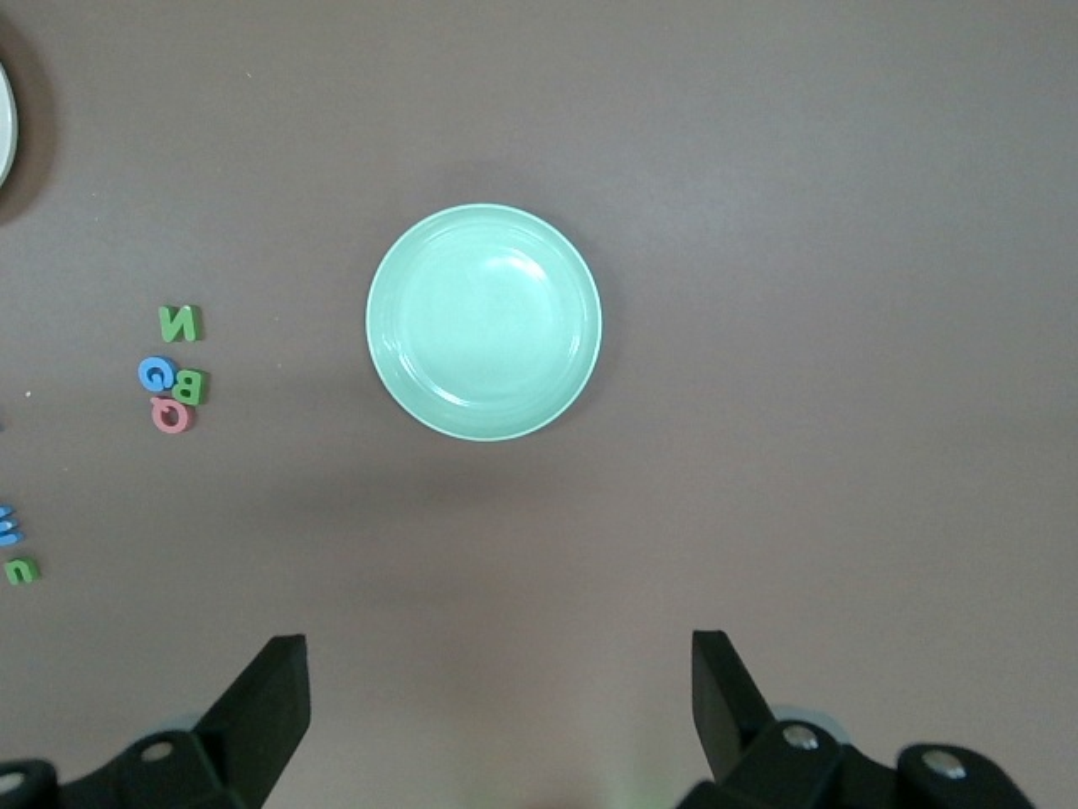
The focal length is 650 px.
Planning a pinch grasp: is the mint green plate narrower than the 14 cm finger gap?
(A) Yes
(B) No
(B)
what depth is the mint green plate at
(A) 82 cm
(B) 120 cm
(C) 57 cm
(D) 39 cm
(C)
